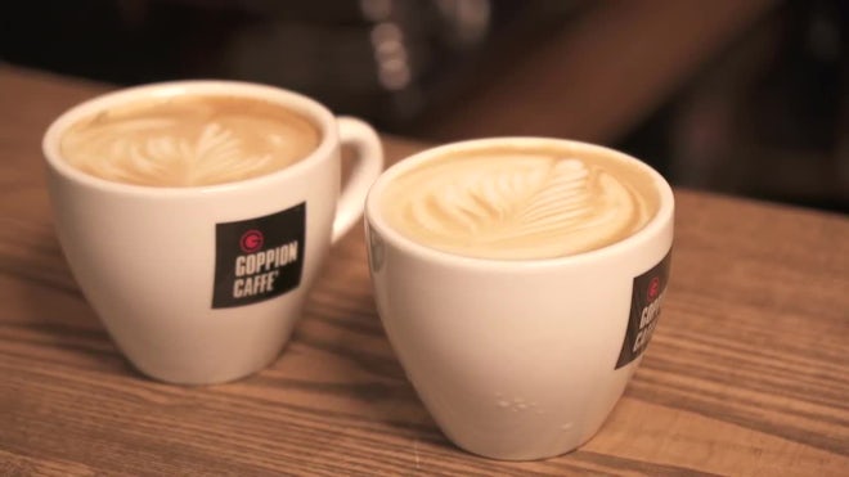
Operator: Please report the distance between the lens and the white coffee cup at (207, 243).
A. 36 in
B. 22 in
Robot: B
Operator: Ignore everything else; how wide is the second white coffee cup at (512, 300)?
A. 6 in
B. 4 in
Robot: B
Operator: Set the gripper width for the white coffee cup at (207, 243): how wide is it, in inches? Round it.
Robot: 4 in
Operator: Let me know the length of the espresso drink at (520, 202).
A. 5 in
B. 9 in
C. 15 in
D. 3 in
Robot: D
Operator: Need to know how long the cup rim at (508, 262) is before moving on. I need it in inches. Round it.
Robot: 3 in
